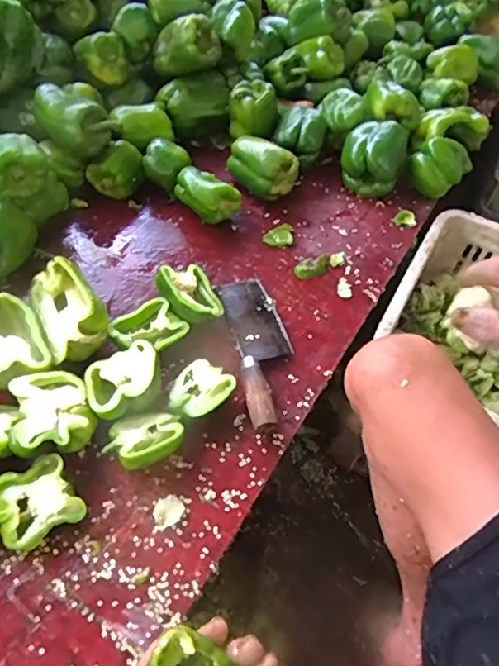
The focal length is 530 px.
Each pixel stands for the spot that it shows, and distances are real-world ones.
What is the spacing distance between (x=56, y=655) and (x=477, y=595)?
1.187 feet

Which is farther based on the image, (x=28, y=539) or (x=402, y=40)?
(x=402, y=40)

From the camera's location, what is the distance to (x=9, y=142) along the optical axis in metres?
0.645

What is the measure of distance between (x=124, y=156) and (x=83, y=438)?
0.423 meters

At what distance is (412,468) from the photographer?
485 millimetres

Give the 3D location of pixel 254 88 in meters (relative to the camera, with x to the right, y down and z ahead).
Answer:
(0.007, -0.377, 0.812)

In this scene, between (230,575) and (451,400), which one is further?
(230,575)

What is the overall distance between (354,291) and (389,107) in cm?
34.4

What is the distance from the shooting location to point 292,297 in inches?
28.61

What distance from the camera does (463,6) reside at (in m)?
1.076

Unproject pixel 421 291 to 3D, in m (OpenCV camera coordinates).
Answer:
(0.291, -0.070, 0.890)

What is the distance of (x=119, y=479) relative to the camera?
549 mm

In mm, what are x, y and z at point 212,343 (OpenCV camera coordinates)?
(-46, 13, 660)

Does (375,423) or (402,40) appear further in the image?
(402,40)

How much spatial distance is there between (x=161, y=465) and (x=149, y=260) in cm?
30.4

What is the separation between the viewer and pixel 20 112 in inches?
30.57

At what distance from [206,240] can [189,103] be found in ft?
0.795

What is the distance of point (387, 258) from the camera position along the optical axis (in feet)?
2.577

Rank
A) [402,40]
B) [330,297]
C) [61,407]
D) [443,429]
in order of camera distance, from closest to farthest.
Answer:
[443,429]
[61,407]
[330,297]
[402,40]

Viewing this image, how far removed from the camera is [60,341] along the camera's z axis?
0.602m

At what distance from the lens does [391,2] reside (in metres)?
1.022

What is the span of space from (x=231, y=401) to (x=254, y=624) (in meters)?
0.339

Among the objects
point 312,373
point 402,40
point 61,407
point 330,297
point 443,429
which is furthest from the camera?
point 402,40
